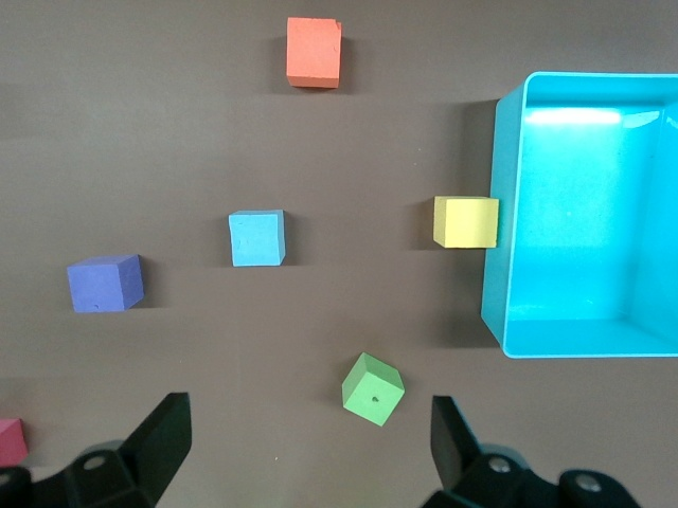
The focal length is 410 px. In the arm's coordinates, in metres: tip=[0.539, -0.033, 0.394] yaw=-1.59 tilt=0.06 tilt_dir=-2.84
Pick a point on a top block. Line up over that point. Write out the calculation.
Top block: at (314, 39)
Going straight down, the gripper lands at: (325, 249)
Offset right in the image ≈ -0.009 m
Offset up in the image ≈ 0.247 m
Image right, in the arm's axes = (cos(yaw), sin(yaw)) = (cos(-1.59), sin(-1.59)) = (-0.019, -1.000)
Image up, in the arm's axes = (-sin(yaw), cos(yaw)) = (1.000, -0.019)
Move = offset right × image right + offset up × image up = -0.009 × (-0.019, -1.000) + 0.247 × (1.000, -0.019) = (0.247, 0.004) m
Target = tip + move = (0.539, -0.033) + (0.247, 0.004) = (0.786, -0.029) m
Distance to move = √(0.247² + 0.004²) = 0.247 m
Already lined up (within 0.02 m)? 0.247 ≥ 0.02, so no
